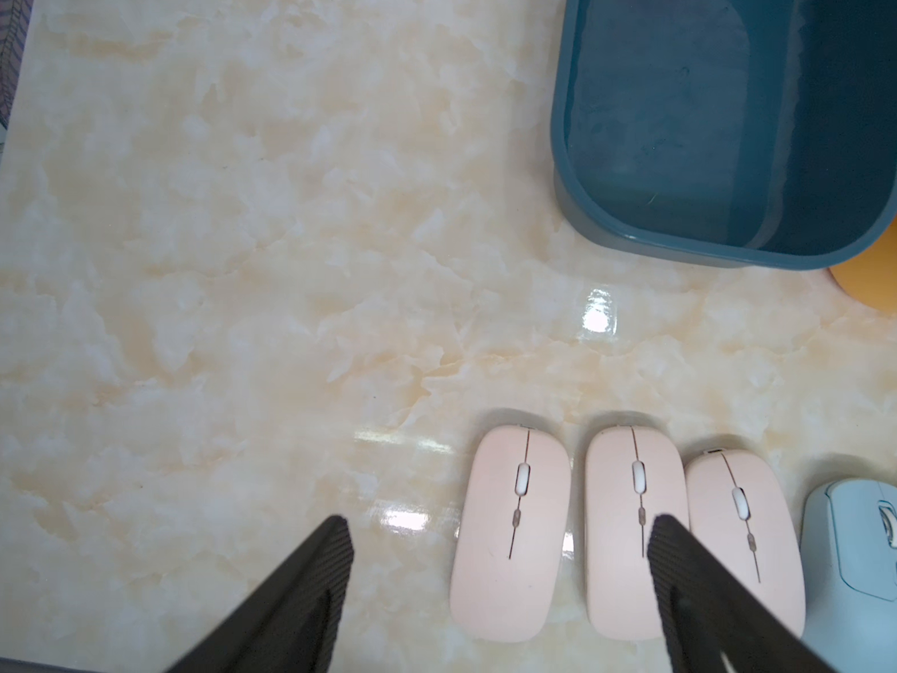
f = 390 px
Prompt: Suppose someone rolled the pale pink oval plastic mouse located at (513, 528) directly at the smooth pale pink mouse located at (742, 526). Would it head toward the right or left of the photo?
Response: right

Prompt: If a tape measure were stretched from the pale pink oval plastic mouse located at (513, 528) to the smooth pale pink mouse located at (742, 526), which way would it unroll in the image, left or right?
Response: right

